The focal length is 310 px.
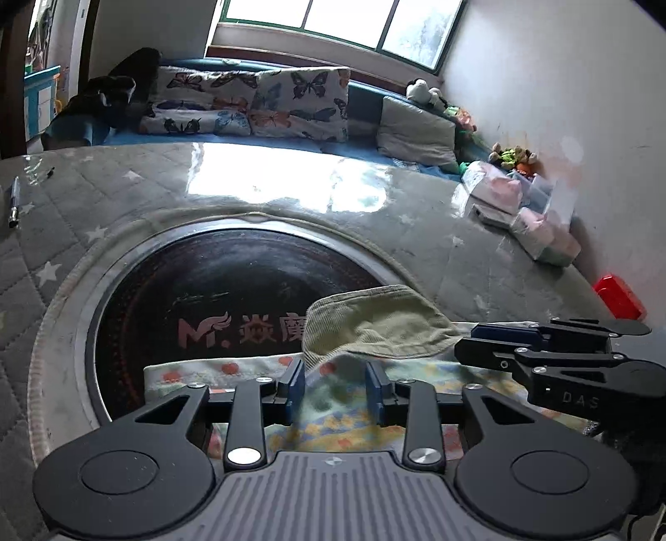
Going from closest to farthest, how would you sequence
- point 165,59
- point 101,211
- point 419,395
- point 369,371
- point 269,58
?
1. point 419,395
2. point 369,371
3. point 101,211
4. point 165,59
5. point 269,58

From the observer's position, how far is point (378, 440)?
14.4cm

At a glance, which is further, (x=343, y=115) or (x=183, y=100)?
(x=343, y=115)

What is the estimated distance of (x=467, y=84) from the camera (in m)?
2.07

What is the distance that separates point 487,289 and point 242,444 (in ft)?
1.04

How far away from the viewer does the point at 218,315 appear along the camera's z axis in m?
0.20

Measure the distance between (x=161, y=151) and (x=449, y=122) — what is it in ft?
6.82

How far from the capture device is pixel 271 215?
298mm

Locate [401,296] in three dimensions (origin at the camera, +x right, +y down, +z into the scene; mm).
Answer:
(53, 3, 241)

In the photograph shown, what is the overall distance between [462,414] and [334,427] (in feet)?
0.24

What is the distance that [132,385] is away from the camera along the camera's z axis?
5.61 inches

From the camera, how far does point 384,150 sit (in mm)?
1758

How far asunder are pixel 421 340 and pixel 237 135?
151.3 cm

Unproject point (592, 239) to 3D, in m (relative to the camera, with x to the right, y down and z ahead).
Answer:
(1.495, -0.308, 1.316)

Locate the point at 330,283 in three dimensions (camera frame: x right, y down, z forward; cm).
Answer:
(-0.4, -0.7, 25.1)

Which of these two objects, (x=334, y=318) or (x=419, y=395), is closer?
(x=419, y=395)

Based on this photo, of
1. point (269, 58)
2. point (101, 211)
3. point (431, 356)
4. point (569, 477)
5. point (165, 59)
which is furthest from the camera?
point (269, 58)

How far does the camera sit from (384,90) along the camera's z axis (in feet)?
6.27

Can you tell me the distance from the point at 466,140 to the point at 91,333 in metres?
2.46

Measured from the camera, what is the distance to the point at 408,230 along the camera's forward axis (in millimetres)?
355

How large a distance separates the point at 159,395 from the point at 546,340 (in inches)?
9.59

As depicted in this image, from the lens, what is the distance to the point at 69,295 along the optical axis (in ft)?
0.53

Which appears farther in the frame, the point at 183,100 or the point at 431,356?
the point at 183,100
